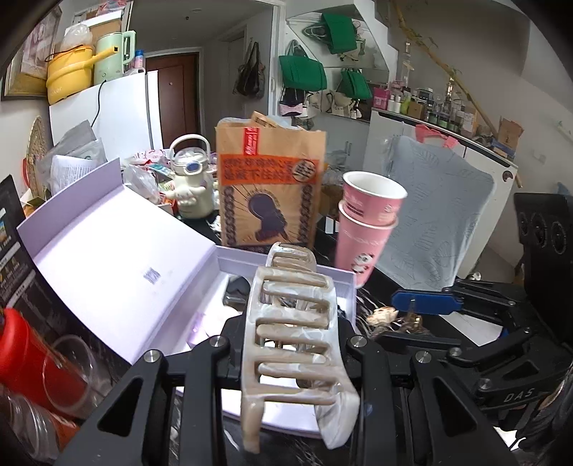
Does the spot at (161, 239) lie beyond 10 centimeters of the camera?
Yes.
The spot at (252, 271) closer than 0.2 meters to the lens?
No.
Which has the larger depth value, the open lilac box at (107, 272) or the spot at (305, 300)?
The open lilac box at (107, 272).
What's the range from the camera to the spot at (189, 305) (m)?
0.270 meters.
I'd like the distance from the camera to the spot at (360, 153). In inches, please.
76.7 inches.
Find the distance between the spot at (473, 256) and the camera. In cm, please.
114.0 centimeters.
